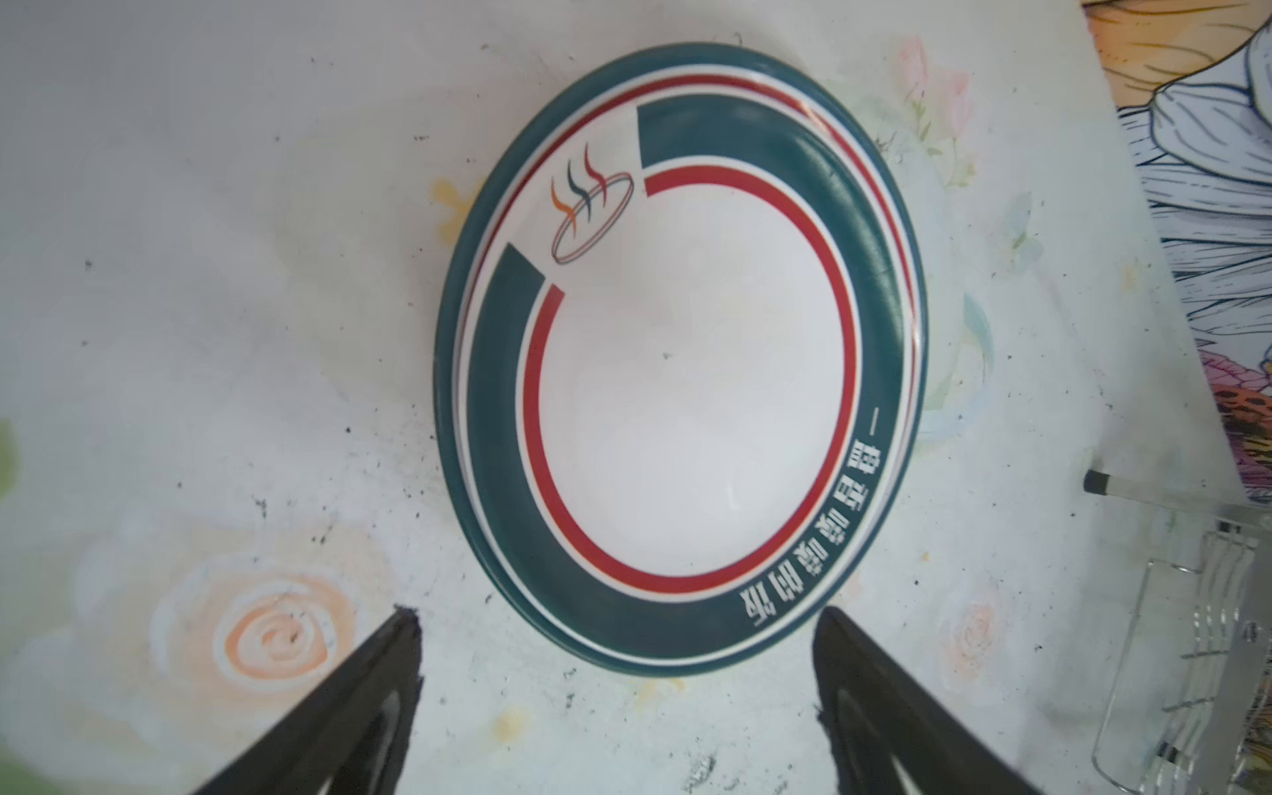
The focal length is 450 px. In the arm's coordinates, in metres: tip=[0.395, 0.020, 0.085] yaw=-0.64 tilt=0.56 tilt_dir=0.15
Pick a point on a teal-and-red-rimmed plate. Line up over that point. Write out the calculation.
Teal-and-red-rimmed plate: at (678, 368)
Where the gripper would land: (553, 546)
Offset right in the image: about 0.053 m
Offset up in the image: about 0.049 m
Image right, in the arm's axes = (cos(yaw), sin(yaw)) = (cos(-0.64), sin(-0.64)) = (0.802, -0.597)
Image up, in the arm's axes = (-sin(yaw), cos(yaw)) = (0.597, 0.802)
Move = offset right * image right + offset up * image up = 0.053 * (0.802, -0.597) + 0.049 * (0.597, 0.802) = (0.072, 0.008) m
New position = tip + move = (0.395, 0.020) + (0.072, 0.008) = (0.467, 0.028) m
Length of the move = sqrt(0.072^2 + 0.008^2) = 0.072 m
Lined up before the move (within 0.02 m)? 0.072 >= 0.02, so no
